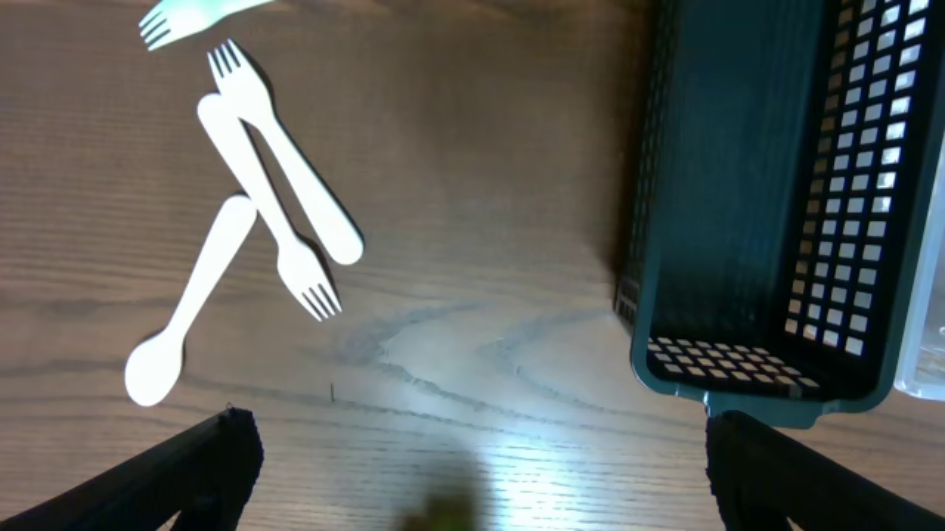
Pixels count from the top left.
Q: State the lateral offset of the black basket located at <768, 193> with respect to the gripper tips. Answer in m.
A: It comes to 0.188 metres right.
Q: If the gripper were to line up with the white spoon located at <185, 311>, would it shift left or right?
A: I'd say left.
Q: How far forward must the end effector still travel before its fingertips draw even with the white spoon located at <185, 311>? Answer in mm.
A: 201 millimetres.
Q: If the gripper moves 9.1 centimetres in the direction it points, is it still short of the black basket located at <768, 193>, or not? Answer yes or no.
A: yes
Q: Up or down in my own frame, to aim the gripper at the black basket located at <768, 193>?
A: Move the gripper down.
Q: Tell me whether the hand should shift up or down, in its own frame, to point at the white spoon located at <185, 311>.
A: Go down.
